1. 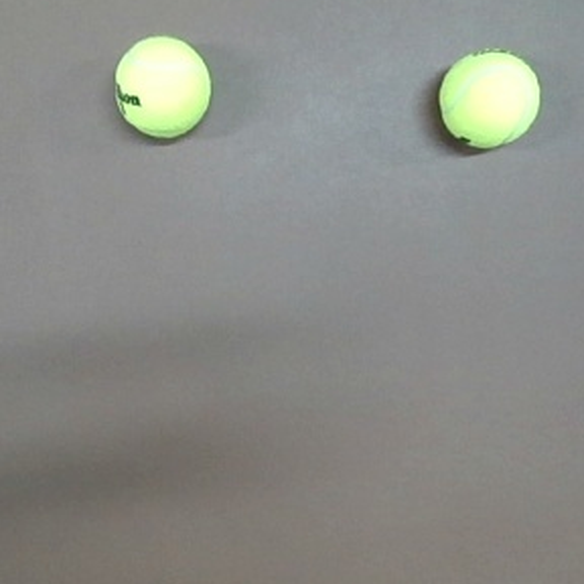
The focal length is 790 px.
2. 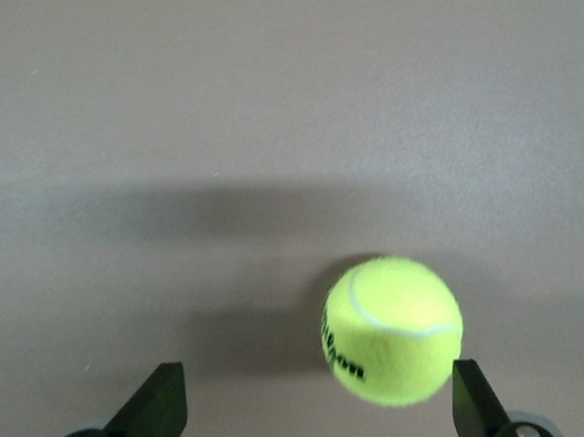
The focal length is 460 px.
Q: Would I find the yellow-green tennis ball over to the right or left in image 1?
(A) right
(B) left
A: B
